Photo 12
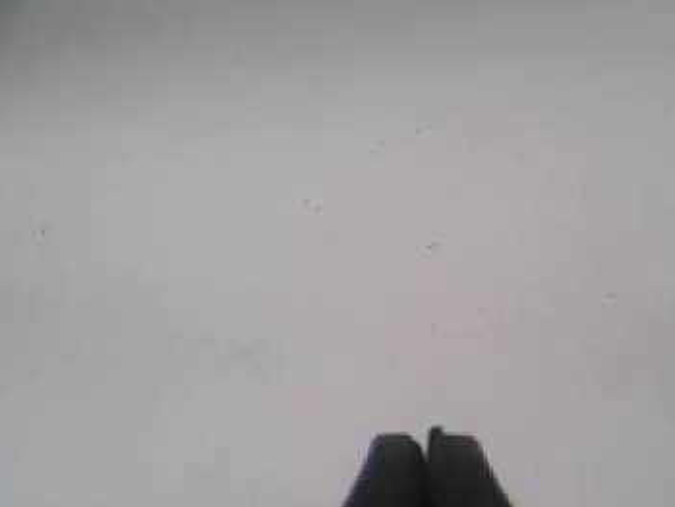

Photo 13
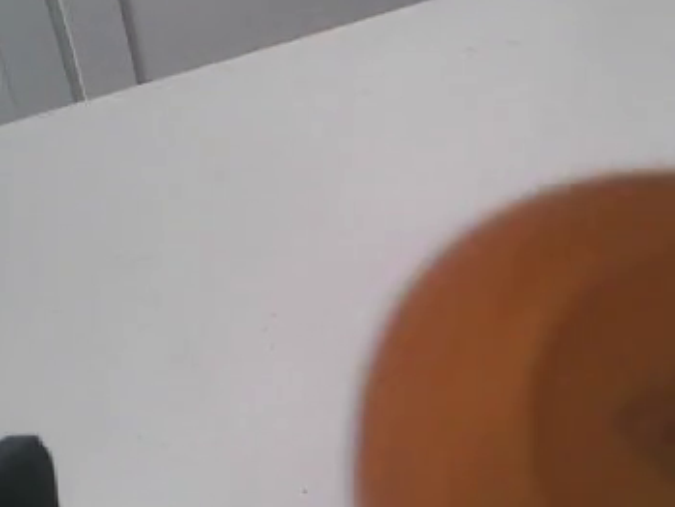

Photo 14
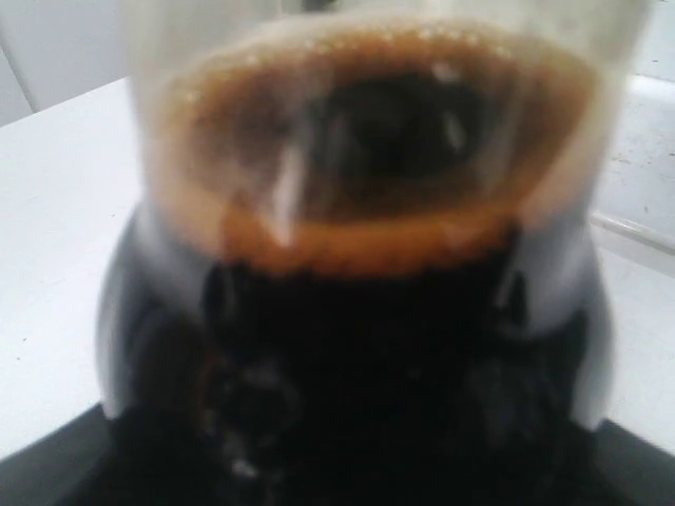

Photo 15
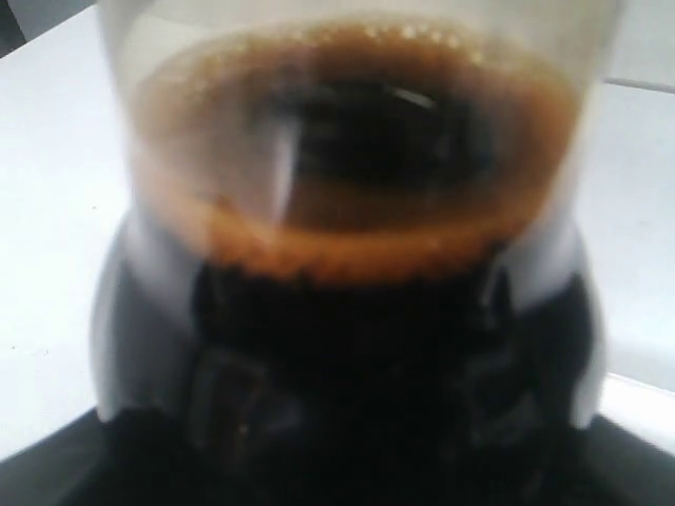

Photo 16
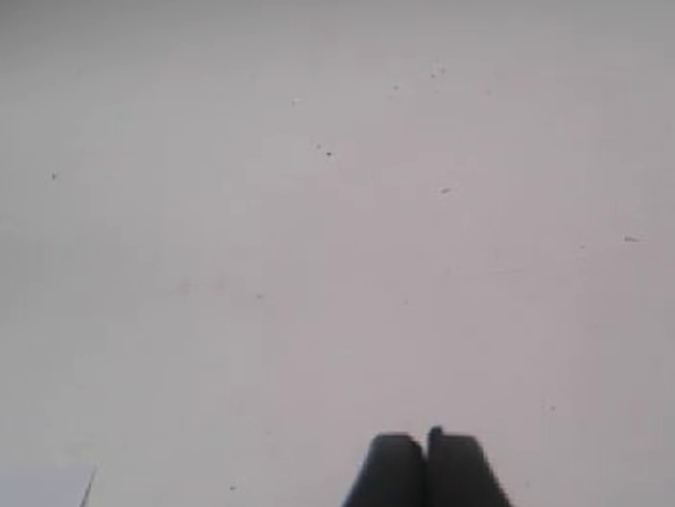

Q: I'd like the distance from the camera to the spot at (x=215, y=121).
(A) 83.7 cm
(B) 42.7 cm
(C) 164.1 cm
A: B
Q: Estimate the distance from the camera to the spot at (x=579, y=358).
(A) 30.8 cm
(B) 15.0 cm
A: A
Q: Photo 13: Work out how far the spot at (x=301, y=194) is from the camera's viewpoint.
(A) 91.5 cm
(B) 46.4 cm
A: B
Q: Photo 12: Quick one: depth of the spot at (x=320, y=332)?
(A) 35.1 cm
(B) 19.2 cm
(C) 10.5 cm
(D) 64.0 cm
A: A
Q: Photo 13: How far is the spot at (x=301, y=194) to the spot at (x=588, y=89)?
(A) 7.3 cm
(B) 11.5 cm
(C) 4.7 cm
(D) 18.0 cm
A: D
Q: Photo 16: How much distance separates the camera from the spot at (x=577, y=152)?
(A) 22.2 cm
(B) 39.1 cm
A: B
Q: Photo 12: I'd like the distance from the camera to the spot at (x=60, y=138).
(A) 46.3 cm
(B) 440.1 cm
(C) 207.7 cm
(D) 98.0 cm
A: A
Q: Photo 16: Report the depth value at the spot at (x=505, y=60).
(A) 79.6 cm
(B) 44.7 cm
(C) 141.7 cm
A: B
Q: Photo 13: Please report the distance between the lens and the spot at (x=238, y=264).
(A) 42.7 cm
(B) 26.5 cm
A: A
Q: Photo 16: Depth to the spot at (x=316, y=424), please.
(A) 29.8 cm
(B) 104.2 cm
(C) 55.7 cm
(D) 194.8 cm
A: A
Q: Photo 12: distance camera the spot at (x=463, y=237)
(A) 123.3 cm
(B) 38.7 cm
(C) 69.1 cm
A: B
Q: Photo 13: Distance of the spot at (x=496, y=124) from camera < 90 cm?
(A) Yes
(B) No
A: A
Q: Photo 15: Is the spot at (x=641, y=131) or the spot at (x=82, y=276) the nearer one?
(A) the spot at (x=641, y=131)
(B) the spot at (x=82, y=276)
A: B
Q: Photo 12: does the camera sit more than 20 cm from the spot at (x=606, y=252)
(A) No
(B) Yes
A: B
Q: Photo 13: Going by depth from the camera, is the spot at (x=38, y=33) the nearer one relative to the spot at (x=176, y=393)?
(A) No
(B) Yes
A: A
